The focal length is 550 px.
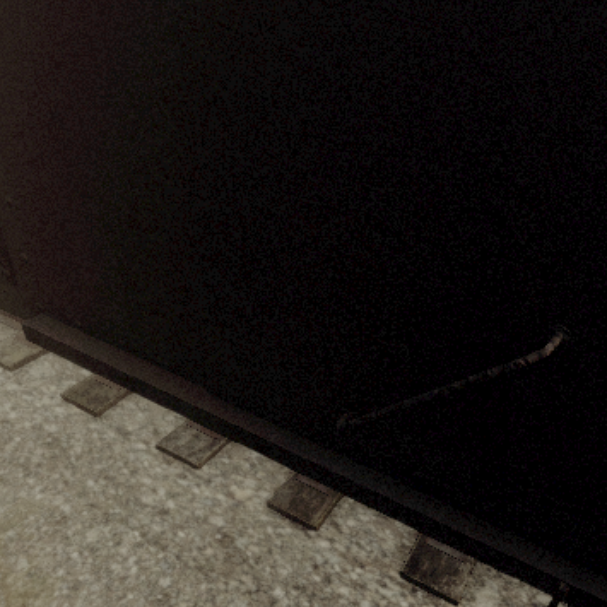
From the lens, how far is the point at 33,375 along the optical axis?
5.02m

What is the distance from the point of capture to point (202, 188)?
2.38 m

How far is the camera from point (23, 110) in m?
2.84

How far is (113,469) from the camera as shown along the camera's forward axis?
13.6 feet

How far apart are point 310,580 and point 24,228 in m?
2.69

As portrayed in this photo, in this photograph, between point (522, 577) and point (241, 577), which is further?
point (241, 577)

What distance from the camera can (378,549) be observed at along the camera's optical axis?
11.6 feet

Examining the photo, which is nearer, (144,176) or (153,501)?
(144,176)

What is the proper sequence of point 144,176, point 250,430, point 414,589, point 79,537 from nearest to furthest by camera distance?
1. point 144,176
2. point 250,430
3. point 414,589
4. point 79,537

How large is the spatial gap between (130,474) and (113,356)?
1313 mm

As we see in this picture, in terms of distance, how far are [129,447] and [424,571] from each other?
7.90ft

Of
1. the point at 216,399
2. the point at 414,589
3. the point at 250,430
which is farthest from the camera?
the point at 414,589

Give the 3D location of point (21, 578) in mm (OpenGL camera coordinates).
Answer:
(-1764, -1757, -3518)

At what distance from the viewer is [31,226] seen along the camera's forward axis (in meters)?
3.23

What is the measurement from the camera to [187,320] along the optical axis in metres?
2.85

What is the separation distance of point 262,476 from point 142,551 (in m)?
0.94

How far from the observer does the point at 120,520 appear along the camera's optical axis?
3.89m

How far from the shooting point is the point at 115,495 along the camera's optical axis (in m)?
4.02

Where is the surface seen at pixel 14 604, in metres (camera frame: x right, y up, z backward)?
(-1.75, -1.85, -3.39)

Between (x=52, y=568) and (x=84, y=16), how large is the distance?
3170 millimetres

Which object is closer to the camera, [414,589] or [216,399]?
[216,399]

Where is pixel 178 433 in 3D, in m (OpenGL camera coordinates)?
(-0.97, -1.05, -4.37)

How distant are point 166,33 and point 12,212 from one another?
161 cm
